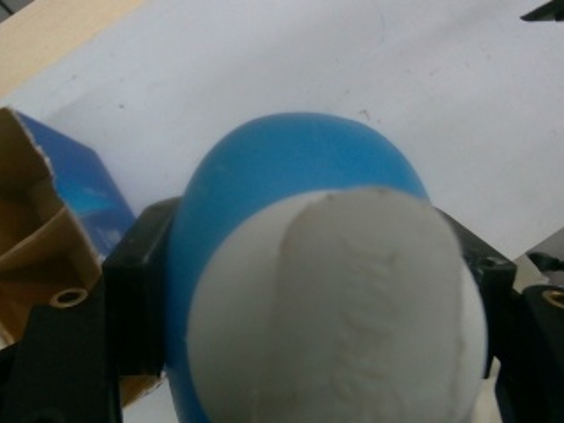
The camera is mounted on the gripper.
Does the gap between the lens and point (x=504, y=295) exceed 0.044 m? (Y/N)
Y
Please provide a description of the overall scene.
A blue object with a large white, cap-like end is held close to the camera between two black gripper jaws. Beneath it is a pale, slightly marked surface, with a light wood-coloured area in the upper left corner. An open cardboard box with a blue exterior stands at the left.
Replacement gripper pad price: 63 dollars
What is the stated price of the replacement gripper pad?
63 dollars
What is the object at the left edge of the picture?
An open cardboard box
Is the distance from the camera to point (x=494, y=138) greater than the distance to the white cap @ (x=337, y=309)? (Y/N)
Y
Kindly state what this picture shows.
The picture shows a blue and white rounded object gripped between black jaws above a pale surface, beside an open cardboard box.
